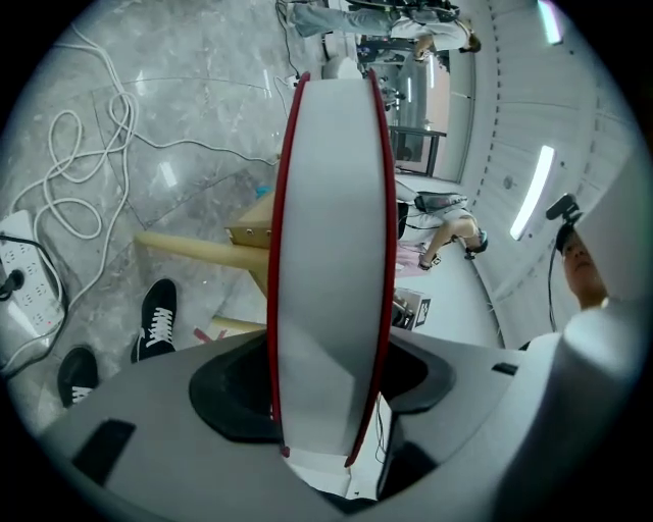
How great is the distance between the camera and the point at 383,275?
2.69 inches

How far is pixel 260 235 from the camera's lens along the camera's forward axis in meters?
0.183

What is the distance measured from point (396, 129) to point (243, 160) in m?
3.076

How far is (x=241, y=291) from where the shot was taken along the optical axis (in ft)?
2.157

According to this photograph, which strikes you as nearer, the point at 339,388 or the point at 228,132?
the point at 339,388

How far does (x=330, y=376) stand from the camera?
6.9 cm

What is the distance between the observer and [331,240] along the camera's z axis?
6.9 cm

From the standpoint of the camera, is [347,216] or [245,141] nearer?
[347,216]

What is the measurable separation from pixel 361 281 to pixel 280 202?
0.177 ft

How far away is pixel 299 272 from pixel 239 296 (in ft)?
2.323

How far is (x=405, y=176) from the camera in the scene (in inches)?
104.53

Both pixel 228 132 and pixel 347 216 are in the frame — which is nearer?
pixel 347 216

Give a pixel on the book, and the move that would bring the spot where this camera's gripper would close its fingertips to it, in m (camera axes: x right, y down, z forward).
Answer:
(332, 254), offset (-0.004, -0.055, -0.041)

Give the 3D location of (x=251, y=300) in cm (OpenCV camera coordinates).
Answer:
(-37.3, 22.4, 73.3)

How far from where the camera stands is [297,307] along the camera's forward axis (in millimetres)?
70

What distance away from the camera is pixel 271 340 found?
7.0 centimetres

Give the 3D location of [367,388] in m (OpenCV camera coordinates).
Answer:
(0.024, 0.073, 0.067)

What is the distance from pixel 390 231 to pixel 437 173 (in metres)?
3.692
